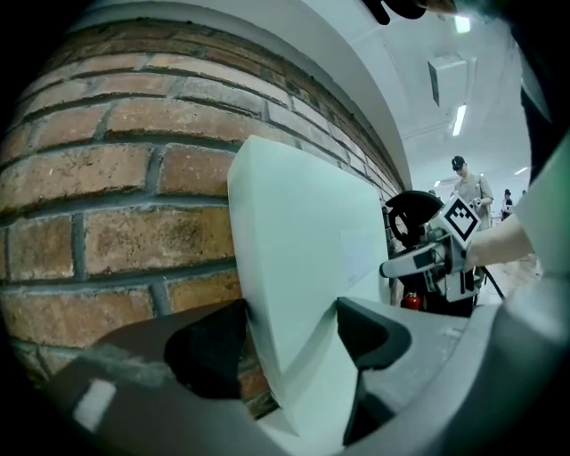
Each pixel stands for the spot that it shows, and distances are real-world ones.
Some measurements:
the point at x=198, y=188 to the point at x=395, y=286 straight line: 896 mm.
viewer distance to the point at x=198, y=188: 99 mm.
camera depth of the point at x=230, y=345: 74 mm.
Euclidean distance the point at x=402, y=149 to the point at x=230, y=345: 991 mm.
sensor-to-point at x=360, y=277 distance: 134 mm.
the point at x=289, y=158 depth value: 98 mm.
range to the point at x=395, y=286: 591 mm.
